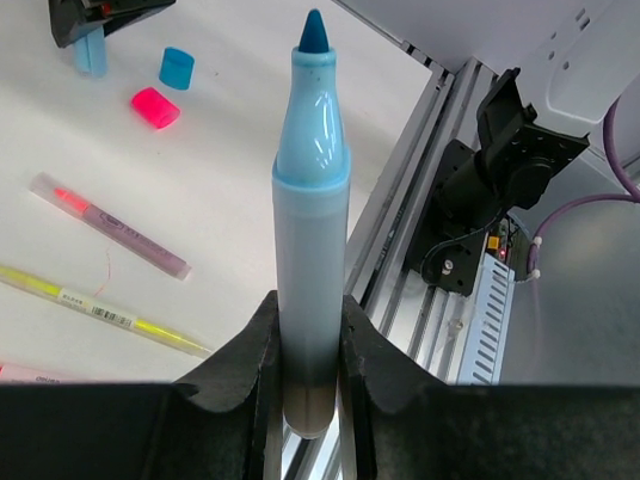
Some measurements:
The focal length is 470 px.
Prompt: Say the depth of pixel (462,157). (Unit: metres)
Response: It's 0.527 metres away.

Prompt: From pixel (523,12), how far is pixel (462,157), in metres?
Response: They're about 0.251 metres apart.

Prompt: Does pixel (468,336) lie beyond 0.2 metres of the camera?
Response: yep

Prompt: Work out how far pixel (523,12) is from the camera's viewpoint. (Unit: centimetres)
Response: 61.6 centimetres, roughly.

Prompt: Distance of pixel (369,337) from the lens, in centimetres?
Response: Roughly 10.5 centimetres from the viewpoint.

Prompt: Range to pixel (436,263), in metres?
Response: 0.427 metres from the camera.

